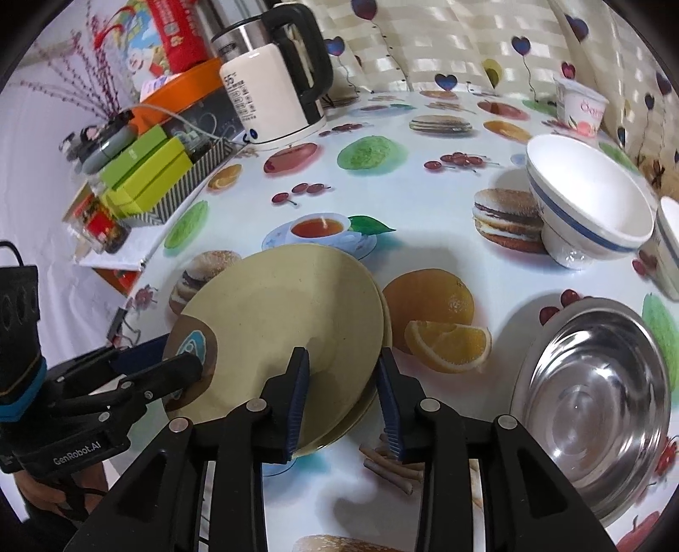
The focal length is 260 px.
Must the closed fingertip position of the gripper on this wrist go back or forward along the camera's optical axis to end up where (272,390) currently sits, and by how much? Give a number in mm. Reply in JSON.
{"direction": "back", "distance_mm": 43}

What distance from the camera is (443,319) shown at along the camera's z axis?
0.16 meters

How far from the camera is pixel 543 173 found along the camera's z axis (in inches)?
4.31

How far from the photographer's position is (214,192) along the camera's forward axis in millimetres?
350

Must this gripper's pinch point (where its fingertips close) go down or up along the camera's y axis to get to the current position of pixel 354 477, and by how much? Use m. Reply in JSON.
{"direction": "down", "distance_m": 0.070}

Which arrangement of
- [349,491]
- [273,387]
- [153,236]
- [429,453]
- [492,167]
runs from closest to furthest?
[429,453], [273,387], [349,491], [492,167], [153,236]

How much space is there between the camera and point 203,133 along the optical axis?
44.4 cm

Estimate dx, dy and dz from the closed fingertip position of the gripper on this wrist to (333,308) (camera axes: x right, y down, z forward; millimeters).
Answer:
(-4, -25, 17)

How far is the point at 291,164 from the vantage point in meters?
0.33

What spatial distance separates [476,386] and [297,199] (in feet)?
0.81

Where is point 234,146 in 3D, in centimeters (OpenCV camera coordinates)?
(-22.4, -30.4, 46.9)

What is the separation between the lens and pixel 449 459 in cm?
5.2

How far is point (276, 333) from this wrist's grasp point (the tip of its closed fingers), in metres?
0.05

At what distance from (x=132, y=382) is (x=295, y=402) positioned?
0.10m

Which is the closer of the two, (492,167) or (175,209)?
(492,167)

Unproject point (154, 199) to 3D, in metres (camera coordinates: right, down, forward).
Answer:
(-0.336, -0.162, 0.367)

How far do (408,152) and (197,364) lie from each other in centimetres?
30.2

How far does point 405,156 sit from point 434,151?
0.04 m

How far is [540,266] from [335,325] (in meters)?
0.16

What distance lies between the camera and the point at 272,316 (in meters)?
0.16

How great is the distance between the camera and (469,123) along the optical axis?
29.5 centimetres

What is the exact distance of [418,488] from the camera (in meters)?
0.11

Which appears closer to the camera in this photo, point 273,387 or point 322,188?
point 273,387

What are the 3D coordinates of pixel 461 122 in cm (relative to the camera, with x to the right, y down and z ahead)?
(18.4, -24.9, 30.1)

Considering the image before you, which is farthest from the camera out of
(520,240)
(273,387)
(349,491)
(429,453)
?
(520,240)

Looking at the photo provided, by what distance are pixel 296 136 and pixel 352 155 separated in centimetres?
13.7
